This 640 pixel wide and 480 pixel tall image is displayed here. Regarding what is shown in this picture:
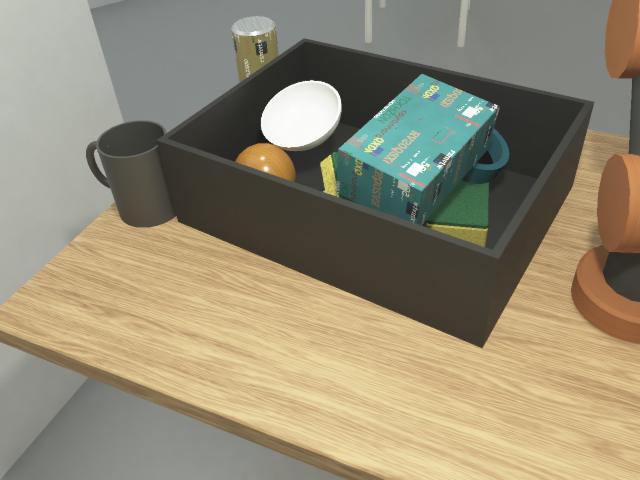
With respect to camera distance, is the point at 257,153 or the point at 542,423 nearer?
the point at 542,423

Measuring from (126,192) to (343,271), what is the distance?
0.284 meters

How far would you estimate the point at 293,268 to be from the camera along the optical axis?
712mm

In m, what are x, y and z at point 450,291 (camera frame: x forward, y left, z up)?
(0.593, -0.123, -0.048)

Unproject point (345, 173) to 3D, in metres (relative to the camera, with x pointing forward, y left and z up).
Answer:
(0.646, -0.026, 0.068)

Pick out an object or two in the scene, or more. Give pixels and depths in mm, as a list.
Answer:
- mug (134,173): 731 mm
- bowl (302,116): 816 mm

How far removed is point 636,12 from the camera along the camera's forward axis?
52.7cm

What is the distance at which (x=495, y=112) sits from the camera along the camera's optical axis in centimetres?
67.3

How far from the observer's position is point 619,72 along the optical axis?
564 millimetres

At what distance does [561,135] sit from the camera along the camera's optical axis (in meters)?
0.757

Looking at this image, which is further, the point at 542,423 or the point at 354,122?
the point at 354,122

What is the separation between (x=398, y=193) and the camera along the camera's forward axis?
61.5cm

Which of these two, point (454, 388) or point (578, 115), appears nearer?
point (454, 388)

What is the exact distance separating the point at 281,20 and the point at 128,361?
2502 millimetres

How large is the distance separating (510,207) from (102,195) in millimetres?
877

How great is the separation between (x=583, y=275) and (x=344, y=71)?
43.2 centimetres

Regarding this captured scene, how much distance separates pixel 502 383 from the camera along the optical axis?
584 millimetres

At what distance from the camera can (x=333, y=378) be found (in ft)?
1.965
